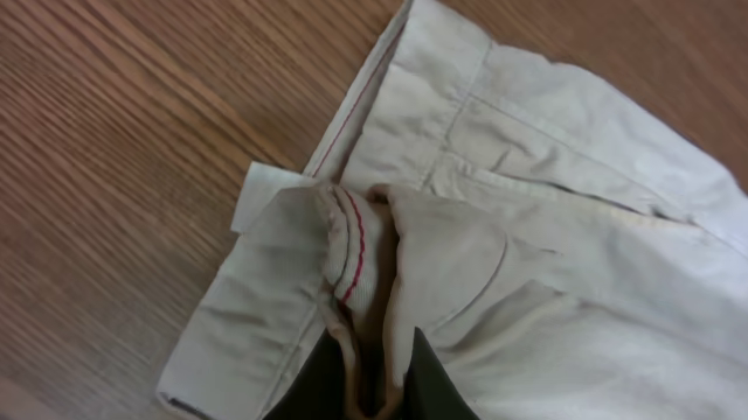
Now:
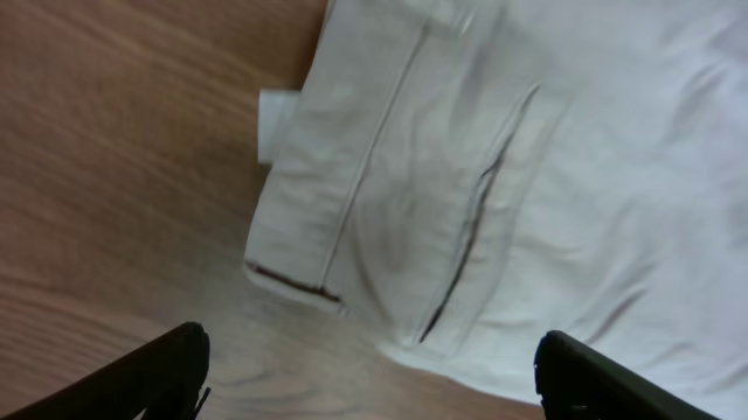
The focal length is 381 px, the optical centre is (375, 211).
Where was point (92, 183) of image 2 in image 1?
[21, 199]
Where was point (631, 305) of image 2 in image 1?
out of view
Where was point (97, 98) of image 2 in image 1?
[71, 112]
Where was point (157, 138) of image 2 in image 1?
[123, 169]
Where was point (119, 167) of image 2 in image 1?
[64, 189]
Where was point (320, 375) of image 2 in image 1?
out of view
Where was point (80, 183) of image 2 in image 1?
[4, 195]
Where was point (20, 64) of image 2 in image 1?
out of view
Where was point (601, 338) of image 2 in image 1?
out of view
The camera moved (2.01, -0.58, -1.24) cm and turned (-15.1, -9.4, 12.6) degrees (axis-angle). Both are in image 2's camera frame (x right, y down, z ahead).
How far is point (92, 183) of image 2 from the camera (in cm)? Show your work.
Same point in image 1: (21, 199)
Lens distortion: small
Without the rotation = (21, 199) rotated by (15.1, 9.4, -12.6) degrees = (113, 168)
Parallax in x = 113 − 92 = 21 px
Pixels from centre = 113 − 375 = -262 px
Depth = (focal length × move right − pixels from centre × move ahead) ÷ parallax = (381 × 2.01 − (-262) × (-1.24)) ÷ 21 = (765.81 − 324.88) ÷ 21 = 440.93 ÷ 21 = 21.0 cm
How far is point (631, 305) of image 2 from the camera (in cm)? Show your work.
Same point in image 1: out of view, so can't triangulate
Depth ≈ 23.2 cm
